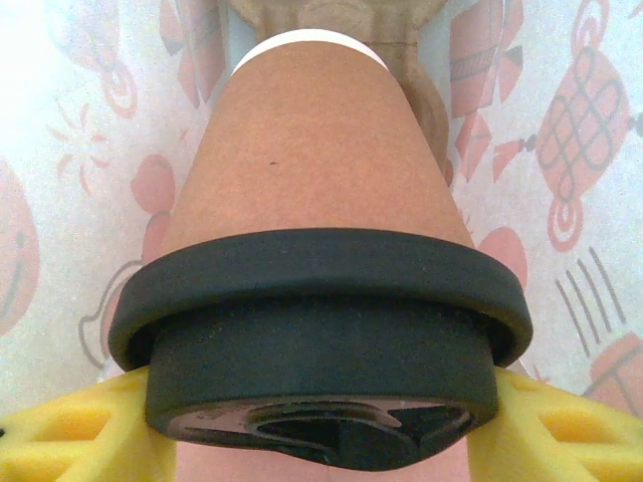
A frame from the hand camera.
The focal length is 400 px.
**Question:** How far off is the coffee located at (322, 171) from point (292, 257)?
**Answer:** 0.028 m.

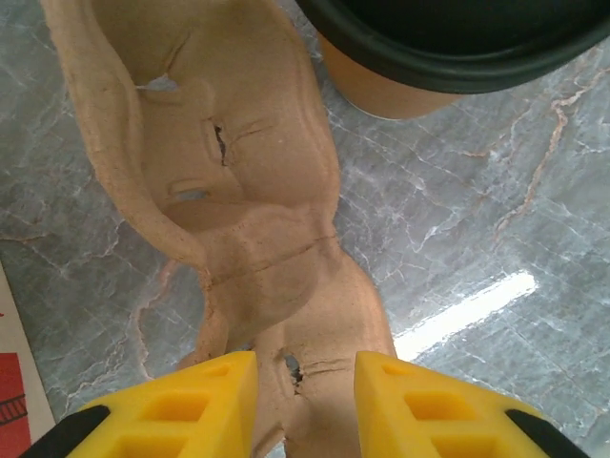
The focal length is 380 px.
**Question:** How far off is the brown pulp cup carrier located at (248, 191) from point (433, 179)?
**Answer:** 0.083 m.

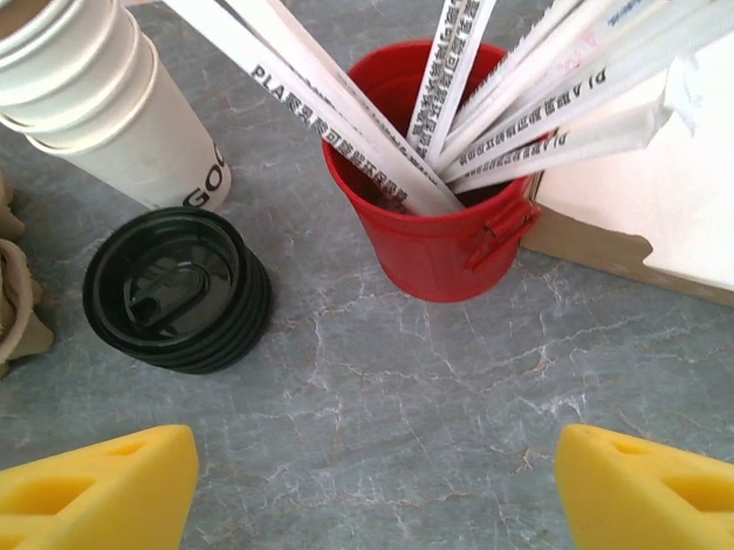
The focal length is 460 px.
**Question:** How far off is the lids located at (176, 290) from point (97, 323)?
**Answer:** 0.043 m.

